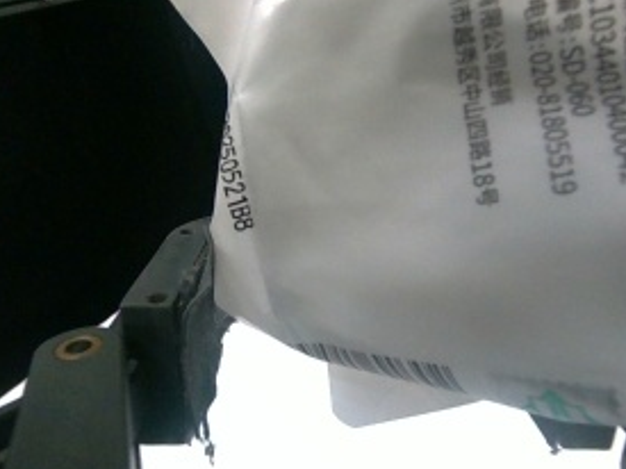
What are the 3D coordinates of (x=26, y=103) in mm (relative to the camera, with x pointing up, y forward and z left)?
(230, 859, 504)

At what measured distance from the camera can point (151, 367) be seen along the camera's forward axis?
80 millimetres

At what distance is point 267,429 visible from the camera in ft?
0.831

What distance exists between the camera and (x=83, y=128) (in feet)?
3.059

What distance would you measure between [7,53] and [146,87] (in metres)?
0.256

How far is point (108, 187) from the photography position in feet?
3.204

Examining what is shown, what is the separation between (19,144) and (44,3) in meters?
0.253

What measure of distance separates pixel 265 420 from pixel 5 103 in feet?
2.725

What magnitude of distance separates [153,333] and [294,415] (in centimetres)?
19.4

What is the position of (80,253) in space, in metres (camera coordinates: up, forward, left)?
(-0.037, 0.949, 0.447)

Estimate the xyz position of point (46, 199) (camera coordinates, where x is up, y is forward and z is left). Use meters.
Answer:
(0.065, 0.898, 0.487)

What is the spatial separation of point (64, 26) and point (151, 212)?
0.387 metres

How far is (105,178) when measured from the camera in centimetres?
97.2

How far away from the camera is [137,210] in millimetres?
1026

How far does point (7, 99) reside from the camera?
0.838m

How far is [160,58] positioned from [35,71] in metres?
0.254

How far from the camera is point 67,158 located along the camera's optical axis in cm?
91.6

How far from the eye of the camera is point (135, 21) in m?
0.987
